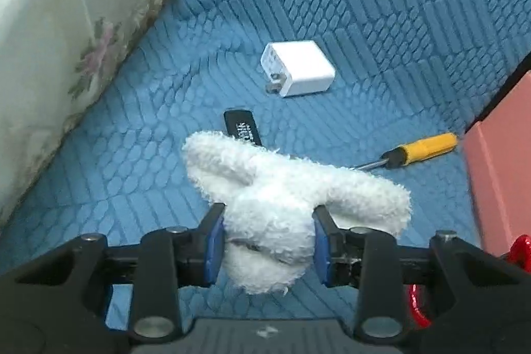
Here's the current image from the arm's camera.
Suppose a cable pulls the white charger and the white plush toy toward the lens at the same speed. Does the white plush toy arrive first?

yes

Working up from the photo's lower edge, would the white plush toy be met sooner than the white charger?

yes

